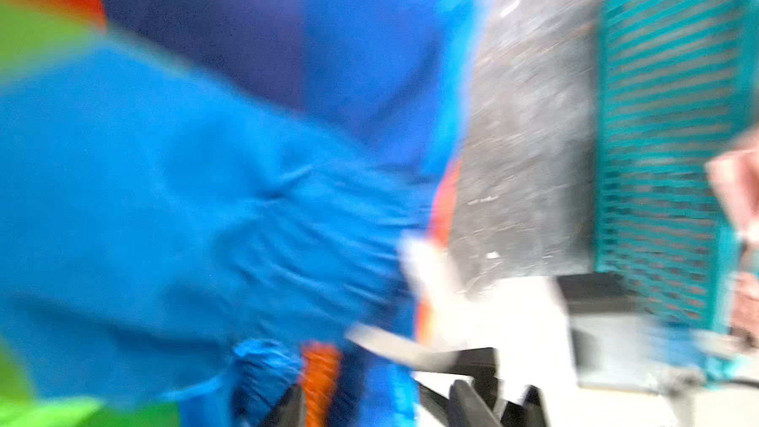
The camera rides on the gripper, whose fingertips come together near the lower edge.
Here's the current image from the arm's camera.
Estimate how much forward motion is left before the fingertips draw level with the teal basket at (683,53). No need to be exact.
7 in
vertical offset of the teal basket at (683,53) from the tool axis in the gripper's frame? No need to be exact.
4 in up
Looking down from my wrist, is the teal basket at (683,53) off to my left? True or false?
false
